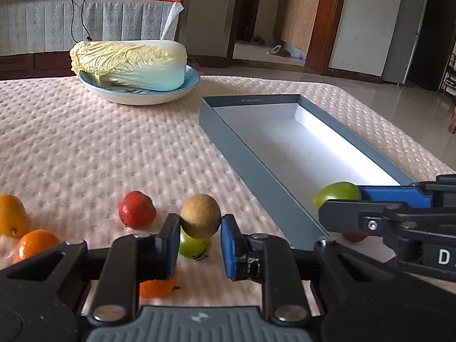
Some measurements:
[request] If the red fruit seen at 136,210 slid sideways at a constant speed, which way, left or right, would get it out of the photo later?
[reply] Right
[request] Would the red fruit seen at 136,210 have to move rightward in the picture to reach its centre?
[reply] Yes
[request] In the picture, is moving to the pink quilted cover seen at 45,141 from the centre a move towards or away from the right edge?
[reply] Away from
